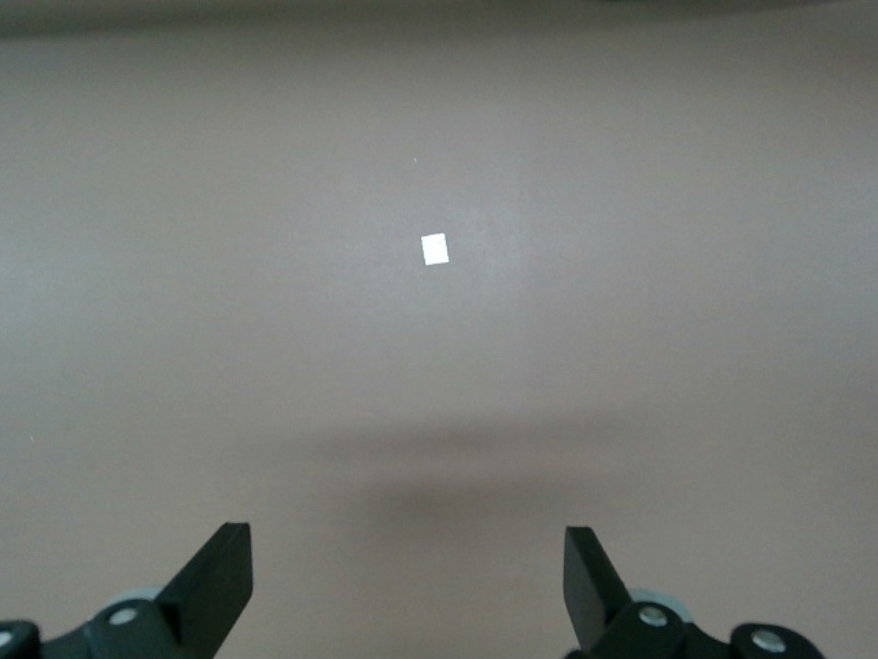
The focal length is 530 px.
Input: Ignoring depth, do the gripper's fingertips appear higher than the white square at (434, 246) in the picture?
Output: nope
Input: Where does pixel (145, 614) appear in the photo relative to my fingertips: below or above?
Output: below
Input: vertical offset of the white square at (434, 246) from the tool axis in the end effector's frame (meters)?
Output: 0.120m up
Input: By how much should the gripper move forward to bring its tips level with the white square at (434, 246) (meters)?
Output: approx. 0.397m
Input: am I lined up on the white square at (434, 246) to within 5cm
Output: nope
